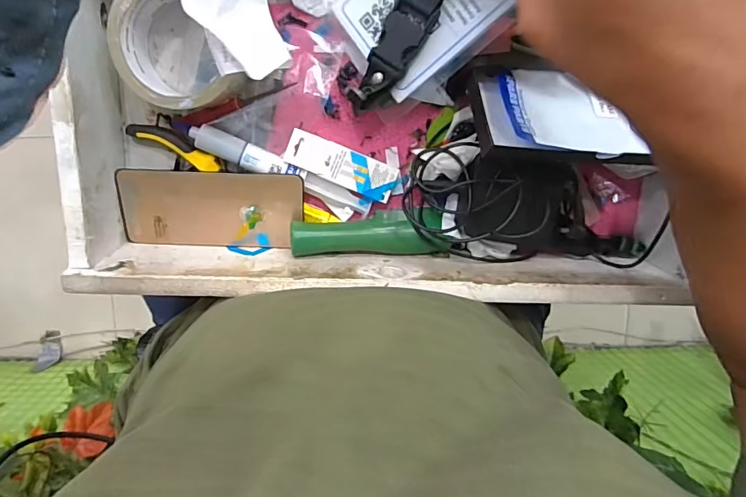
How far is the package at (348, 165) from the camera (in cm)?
38.0
